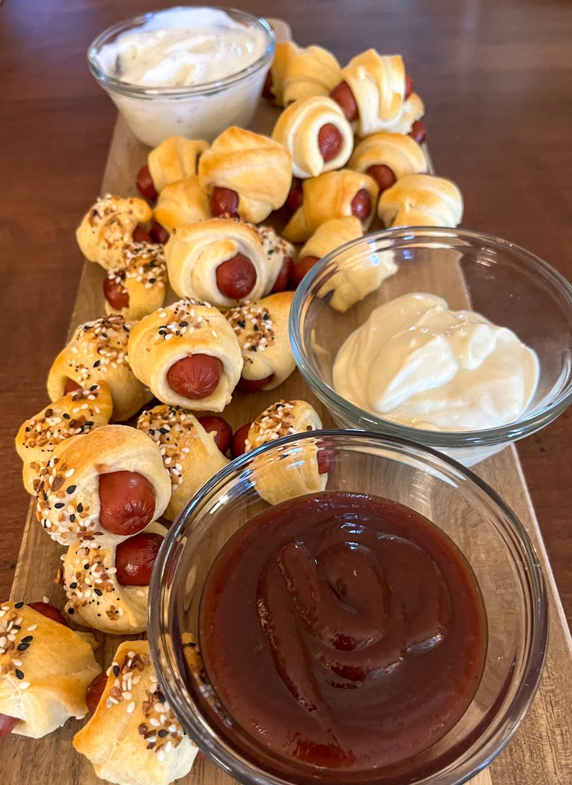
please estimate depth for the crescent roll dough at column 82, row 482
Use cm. approximately 26.0 centimetres
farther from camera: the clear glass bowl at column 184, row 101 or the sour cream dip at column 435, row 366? the clear glass bowl
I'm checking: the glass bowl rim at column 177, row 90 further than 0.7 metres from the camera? no
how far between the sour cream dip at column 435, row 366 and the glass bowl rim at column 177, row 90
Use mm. approximately 188 millimetres
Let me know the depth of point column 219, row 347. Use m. approximately 0.296 metres
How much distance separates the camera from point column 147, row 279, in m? approximately 0.341 metres
